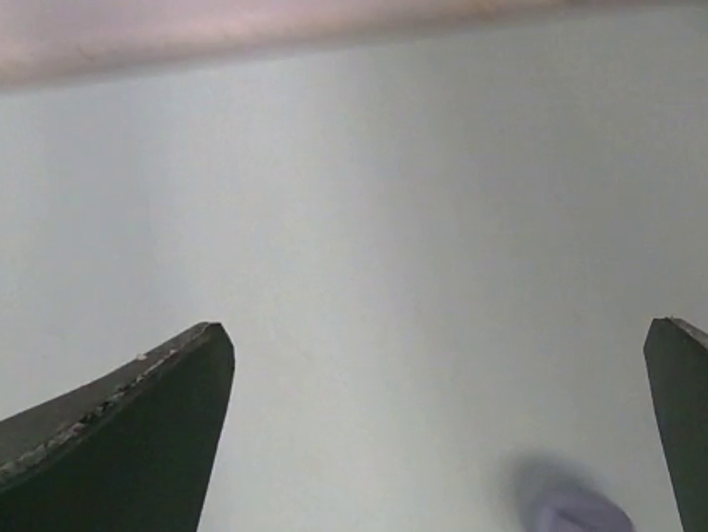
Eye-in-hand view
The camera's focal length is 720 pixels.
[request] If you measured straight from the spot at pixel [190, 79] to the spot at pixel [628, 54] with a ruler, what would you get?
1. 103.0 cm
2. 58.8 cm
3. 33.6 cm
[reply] 3
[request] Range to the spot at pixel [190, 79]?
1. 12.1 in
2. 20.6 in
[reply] 2
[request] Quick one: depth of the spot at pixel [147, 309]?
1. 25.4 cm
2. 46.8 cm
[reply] 2
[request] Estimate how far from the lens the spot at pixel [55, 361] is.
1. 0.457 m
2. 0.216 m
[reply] 1
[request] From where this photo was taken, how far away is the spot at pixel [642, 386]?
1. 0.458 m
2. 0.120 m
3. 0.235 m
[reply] 1
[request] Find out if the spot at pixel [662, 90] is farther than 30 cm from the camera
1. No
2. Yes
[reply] 2
